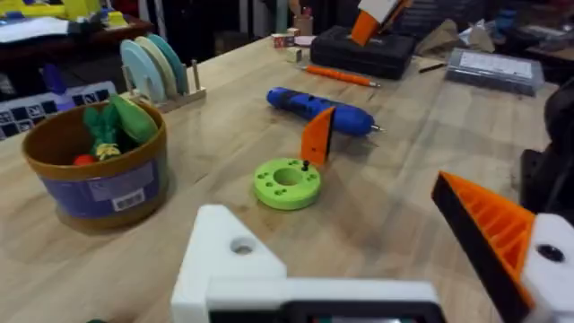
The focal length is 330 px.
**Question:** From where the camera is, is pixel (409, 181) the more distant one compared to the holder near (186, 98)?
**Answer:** Nope.

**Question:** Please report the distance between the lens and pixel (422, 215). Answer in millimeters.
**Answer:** 407 mm.

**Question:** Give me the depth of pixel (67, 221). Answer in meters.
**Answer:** 0.377 m.

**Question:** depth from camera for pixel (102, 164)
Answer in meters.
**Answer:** 0.308 m.

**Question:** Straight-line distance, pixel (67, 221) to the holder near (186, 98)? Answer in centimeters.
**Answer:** 31.6 cm.

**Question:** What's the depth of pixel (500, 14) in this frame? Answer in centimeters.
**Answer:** 146.6 cm.

